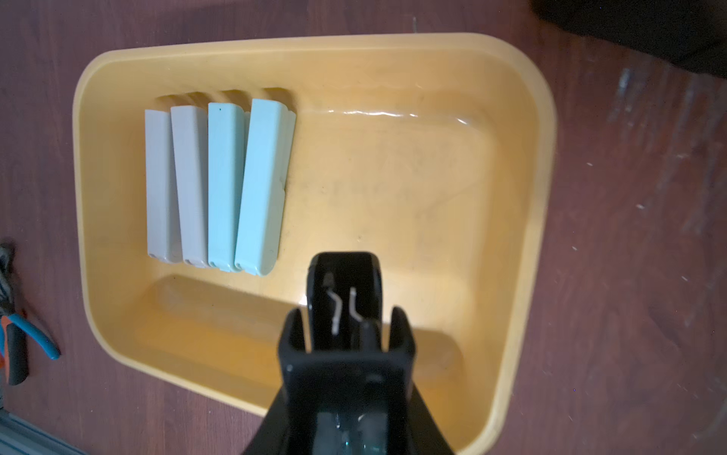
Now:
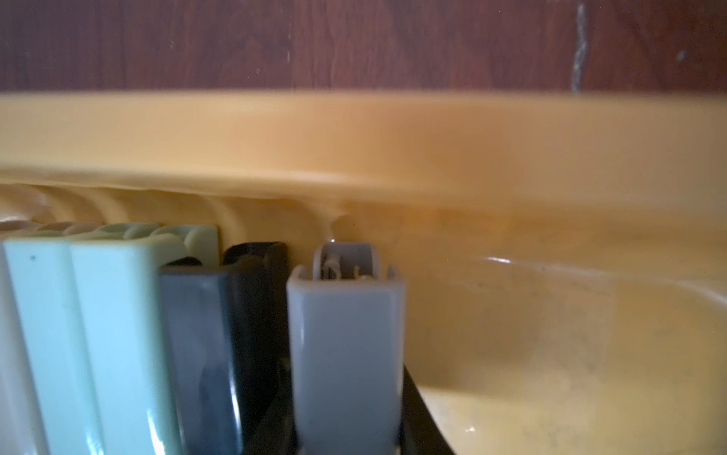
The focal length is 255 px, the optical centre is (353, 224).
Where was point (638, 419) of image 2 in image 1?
[435, 183]
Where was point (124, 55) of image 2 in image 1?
[232, 35]
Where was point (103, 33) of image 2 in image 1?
[223, 25]
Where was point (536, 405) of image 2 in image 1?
[398, 181]
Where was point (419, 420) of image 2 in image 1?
on the gripper
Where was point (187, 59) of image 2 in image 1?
[260, 36]
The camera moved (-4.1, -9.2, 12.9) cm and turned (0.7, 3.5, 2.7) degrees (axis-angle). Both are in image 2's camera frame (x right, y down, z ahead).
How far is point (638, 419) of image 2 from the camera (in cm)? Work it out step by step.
Match in image 1: (435, 183)
Lens distortion: small, but non-square pixels can throw off triangulation
Estimated depth ≈ 8.5 cm
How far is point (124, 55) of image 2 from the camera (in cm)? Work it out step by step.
Match in image 1: (232, 35)
Lens distortion: small, but non-square pixels can throw off triangulation
Estimated depth ≈ 10.4 cm
